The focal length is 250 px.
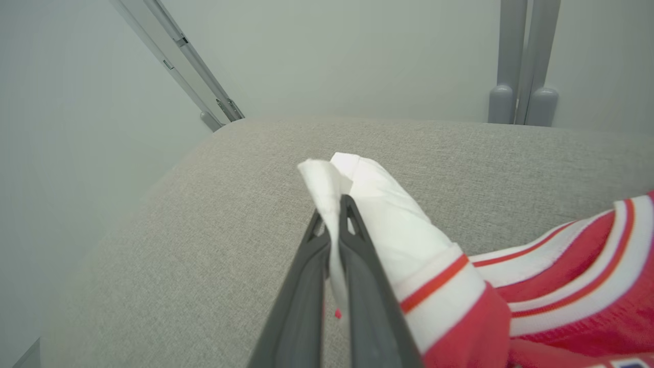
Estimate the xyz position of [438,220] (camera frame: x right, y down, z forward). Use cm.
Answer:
(8.6, 2.9, 19.5)

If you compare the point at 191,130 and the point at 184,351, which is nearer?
the point at 184,351

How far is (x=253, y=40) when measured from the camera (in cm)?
74.2

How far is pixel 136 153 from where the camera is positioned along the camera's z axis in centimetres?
89.0

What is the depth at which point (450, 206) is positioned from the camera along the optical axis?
0.199 metres

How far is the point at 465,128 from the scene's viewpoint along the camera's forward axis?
27.4 centimetres

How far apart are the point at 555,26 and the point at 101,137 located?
46.21 inches

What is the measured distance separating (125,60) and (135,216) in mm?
706

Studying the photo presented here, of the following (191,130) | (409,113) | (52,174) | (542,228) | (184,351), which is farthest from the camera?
(191,130)

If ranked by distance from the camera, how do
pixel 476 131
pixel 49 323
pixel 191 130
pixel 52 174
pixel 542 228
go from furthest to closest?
1. pixel 191 130
2. pixel 52 174
3. pixel 49 323
4. pixel 476 131
5. pixel 542 228

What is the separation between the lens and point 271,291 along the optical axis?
0.681 ft

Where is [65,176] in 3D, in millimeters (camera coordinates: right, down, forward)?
(-816, -22, 753)

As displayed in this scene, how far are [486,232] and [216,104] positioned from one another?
3.769 ft

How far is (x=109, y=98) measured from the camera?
800 mm

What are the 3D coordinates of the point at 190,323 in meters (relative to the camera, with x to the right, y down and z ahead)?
(-0.122, 0.125, 0.221)

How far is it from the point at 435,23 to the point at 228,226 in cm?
48.9

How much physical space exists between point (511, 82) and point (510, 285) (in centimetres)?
46.0

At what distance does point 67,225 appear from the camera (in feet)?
2.549

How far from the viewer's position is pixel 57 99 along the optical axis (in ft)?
2.314

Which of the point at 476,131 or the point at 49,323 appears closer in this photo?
the point at 476,131

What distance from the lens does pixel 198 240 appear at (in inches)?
11.42

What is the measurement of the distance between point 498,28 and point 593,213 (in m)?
0.386
